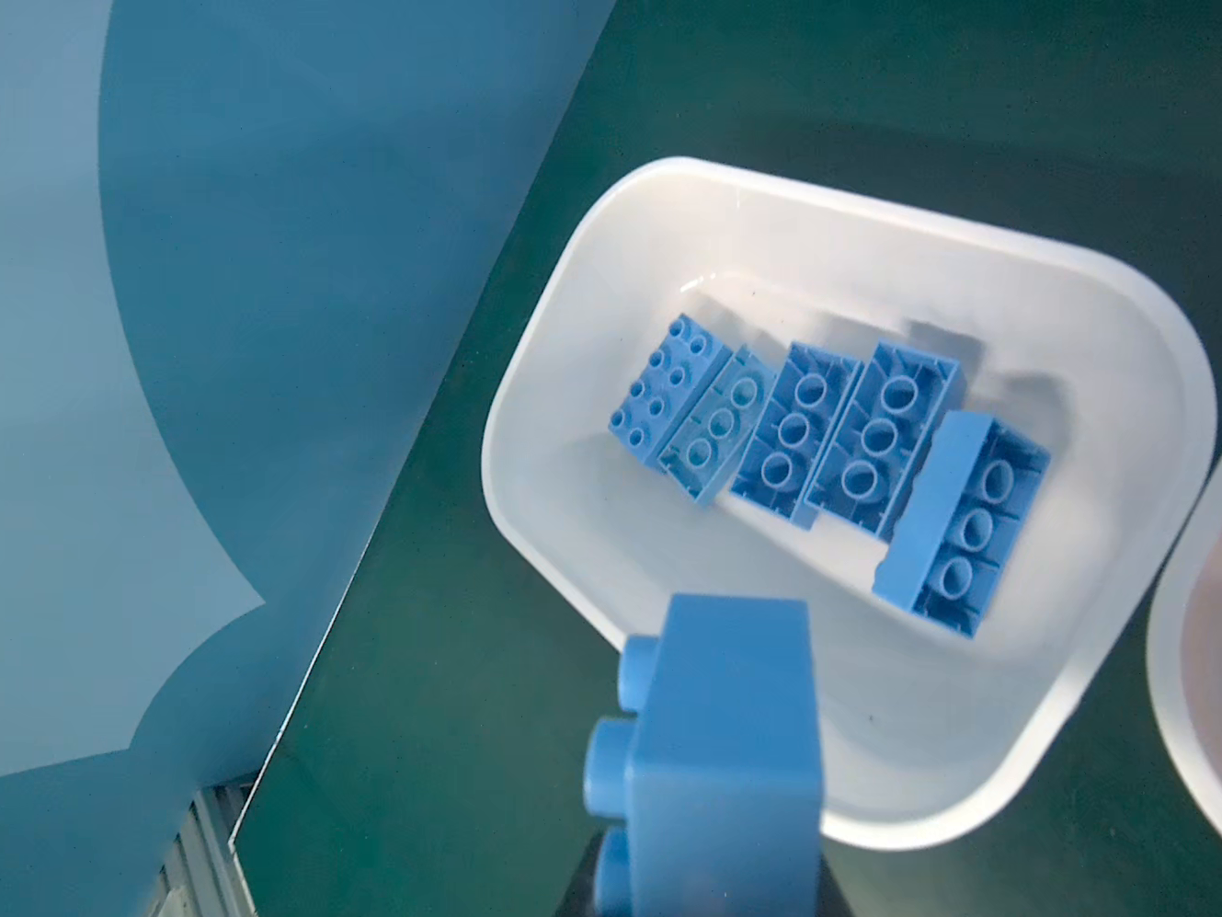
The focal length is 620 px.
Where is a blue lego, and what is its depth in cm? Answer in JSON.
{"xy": [978, 480], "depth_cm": 19.4}
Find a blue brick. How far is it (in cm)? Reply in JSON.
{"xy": [911, 384], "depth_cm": 21.9}
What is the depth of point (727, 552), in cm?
26.9
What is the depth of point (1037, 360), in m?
0.215
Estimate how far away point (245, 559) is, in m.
0.412
